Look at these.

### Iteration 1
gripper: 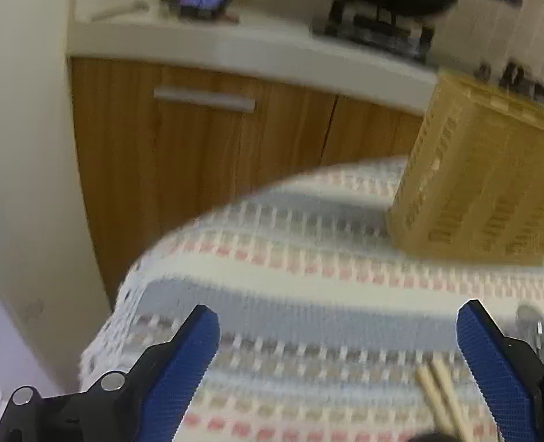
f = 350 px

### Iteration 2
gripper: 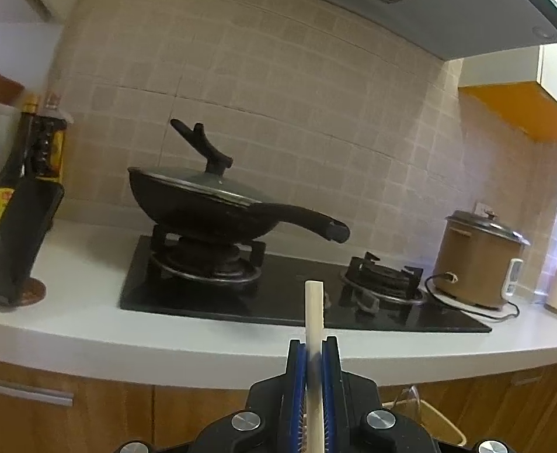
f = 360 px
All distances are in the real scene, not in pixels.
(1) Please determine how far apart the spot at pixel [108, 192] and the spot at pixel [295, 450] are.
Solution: 915 millimetres
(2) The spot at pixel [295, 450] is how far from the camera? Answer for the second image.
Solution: 69 millimetres
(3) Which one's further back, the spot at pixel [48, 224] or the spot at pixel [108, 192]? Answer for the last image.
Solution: The spot at pixel [108, 192]
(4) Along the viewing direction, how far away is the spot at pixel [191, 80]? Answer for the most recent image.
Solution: 865 millimetres
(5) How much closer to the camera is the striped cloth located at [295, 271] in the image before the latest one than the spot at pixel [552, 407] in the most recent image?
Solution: 464 millimetres
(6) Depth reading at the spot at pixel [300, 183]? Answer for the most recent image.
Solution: 1008 millimetres
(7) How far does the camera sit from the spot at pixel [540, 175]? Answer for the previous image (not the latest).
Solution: 217 millimetres
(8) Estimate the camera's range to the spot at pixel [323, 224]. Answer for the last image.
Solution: 420 millimetres
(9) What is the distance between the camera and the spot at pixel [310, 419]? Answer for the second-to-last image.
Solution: 171 millimetres
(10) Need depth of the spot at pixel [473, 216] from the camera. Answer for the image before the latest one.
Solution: 250 millimetres
